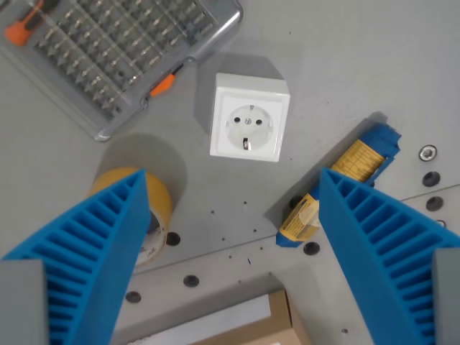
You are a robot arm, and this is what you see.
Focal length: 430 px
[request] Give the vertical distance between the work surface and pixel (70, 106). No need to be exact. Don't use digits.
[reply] Two centimetres.
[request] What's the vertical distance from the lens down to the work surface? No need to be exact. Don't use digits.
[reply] Thirty-nine centimetres.
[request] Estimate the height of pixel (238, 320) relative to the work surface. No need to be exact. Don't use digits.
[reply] Three centimetres.
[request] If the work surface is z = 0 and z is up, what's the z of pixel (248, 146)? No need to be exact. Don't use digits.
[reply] Four centimetres.
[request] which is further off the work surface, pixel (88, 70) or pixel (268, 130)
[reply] Pixel (268, 130).
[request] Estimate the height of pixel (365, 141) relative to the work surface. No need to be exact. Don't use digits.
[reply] Two centimetres.
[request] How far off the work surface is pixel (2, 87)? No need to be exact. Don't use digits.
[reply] Zero centimetres.
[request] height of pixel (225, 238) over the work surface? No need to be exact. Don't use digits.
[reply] Zero centimetres.
